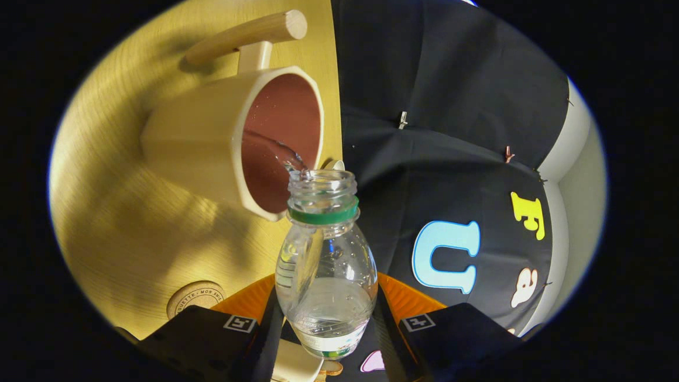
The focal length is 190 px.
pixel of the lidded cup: not in frame
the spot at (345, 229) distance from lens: 4 inches
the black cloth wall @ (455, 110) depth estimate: 32 inches
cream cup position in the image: (232, 139)
